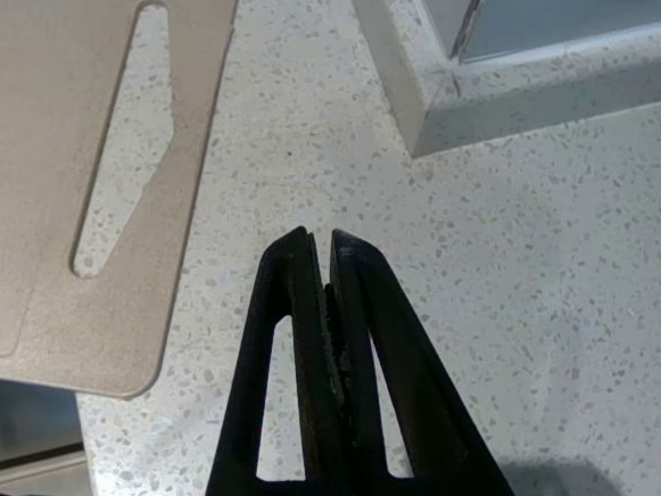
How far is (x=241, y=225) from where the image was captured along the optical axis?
33.6 cm

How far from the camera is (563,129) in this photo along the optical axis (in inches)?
14.50

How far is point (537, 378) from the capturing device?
0.32 meters

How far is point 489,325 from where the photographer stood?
0.33 meters

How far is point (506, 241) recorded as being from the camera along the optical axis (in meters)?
0.34

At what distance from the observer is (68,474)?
1.02m

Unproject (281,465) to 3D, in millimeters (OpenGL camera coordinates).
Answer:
(-20, -85, -280)

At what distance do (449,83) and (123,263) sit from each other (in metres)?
0.16

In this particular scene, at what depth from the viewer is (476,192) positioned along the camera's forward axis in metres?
0.35

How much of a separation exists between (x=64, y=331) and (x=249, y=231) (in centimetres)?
9.4

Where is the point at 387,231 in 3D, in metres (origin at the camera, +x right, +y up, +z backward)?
(0.025, 0.007, -0.341)

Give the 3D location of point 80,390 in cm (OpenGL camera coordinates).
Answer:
(-10.6, -6.0, -29.4)

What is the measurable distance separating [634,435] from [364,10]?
9.08 inches

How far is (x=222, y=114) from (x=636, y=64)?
18.8cm

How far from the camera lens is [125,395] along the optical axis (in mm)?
298

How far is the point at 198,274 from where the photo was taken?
324 millimetres

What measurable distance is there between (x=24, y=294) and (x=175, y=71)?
13.5 centimetres

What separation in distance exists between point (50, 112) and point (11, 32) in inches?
2.12
